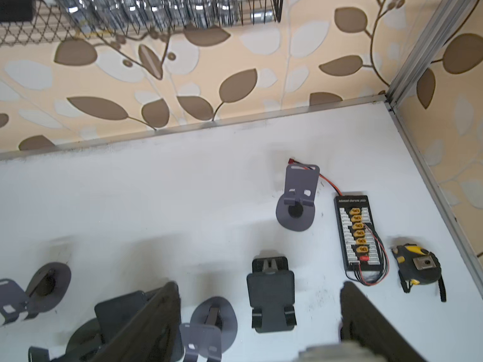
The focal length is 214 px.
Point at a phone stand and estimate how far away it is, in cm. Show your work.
Position in the image: (299, 198)
Opposite edges: (283, 193), (314, 200)
Size in pixels = √((314 - 283)² + (200 - 193)²) = 32 px
Actual size ≈ 6.1 cm
Distance from the camera = focal length × actual size / size in pixels = 214 × 6.1 / 32 = 40.8 cm
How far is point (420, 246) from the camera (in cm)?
42.3
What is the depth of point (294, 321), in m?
0.333
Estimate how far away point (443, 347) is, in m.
0.355
